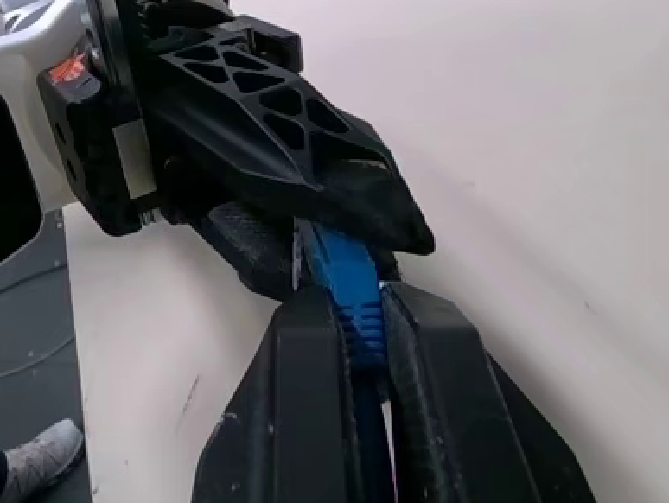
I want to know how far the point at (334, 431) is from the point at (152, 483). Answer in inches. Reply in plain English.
Taking depth into account, the point at (334, 431) and the point at (152, 483) are 6.7 inches apart.

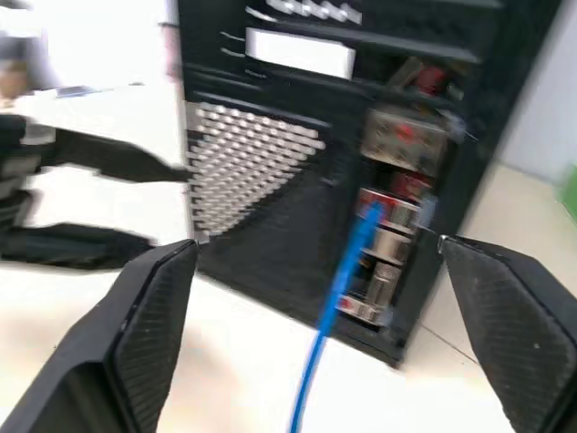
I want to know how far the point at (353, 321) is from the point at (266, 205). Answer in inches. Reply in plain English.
Taking depth into account, the point at (353, 321) and the point at (266, 205) are 4.2 inches apart.

